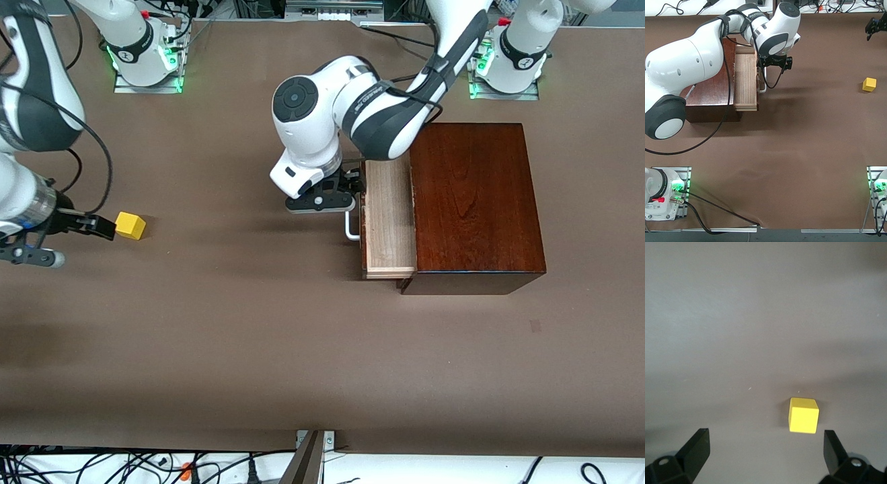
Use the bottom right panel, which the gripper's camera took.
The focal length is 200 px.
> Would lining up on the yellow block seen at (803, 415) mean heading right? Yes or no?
Yes
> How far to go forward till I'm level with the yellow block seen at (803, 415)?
That'd be 186mm.
